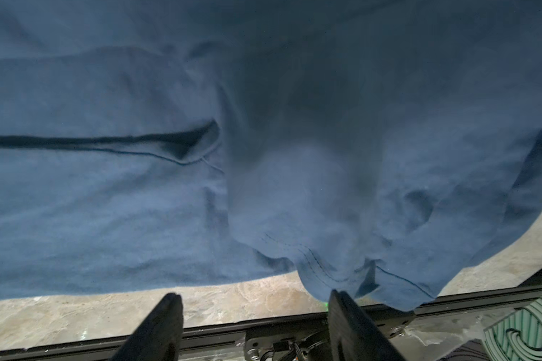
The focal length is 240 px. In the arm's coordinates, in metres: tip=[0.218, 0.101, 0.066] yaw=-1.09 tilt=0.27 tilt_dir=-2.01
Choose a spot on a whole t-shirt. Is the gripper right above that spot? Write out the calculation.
Whole t-shirt: pixel (166, 121)
Where the gripper would land: (240, 228)
Offset right in the image ≈ -0.029 m
Offset up in the image ≈ 0.046 m
Image right, in the arm's axes = (cos(yaw), sin(yaw)) = (cos(-1.09), sin(-1.09)) = (0.462, -0.887)
Image up, in the arm's axes = (-sin(yaw), cos(yaw)) = (0.887, 0.462)
Move = offset right × image right + offset up × image up = -0.029 × (0.462, -0.887) + 0.046 × (0.887, 0.462) = (0.027, 0.047) m
Target = tip + move = (0.218, 0.101) + (0.027, 0.047) = (0.245, 0.148) m
Distance to move = √(0.027² + 0.047²) = 0.054 m
Lined up (within 0.02 m)? 0.054 ≥ 0.02, so no
